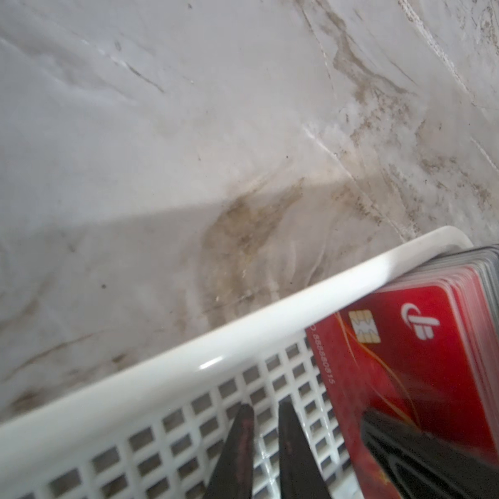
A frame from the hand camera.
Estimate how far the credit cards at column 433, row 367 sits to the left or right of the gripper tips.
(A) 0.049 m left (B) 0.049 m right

B

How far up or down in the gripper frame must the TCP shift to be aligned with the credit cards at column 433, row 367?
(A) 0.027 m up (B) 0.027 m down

A

